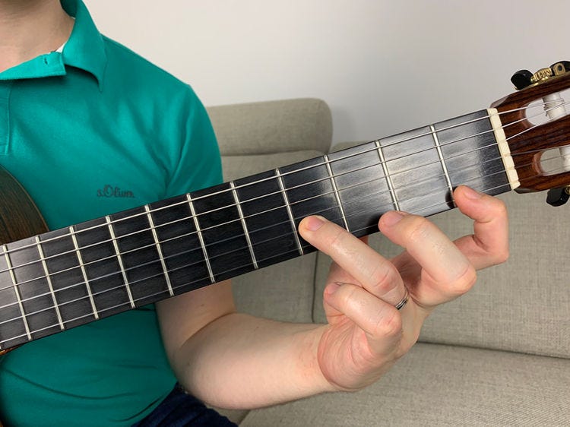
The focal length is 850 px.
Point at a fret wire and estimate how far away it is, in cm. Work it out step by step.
Position in the image: (49, 283)
Edges: (36, 235), (62, 330)
Size in pixels = sqrt((62 - 36)^2 + (330 - 235)^2) = 98 px
Actual size: about 6.0 cm
Depth = focal length * actual size / size in pixels = 850 * 6.0 / 98 = 52.0 cm
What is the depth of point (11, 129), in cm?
58.8
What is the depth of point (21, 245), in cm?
52.0
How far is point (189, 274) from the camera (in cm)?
52.6
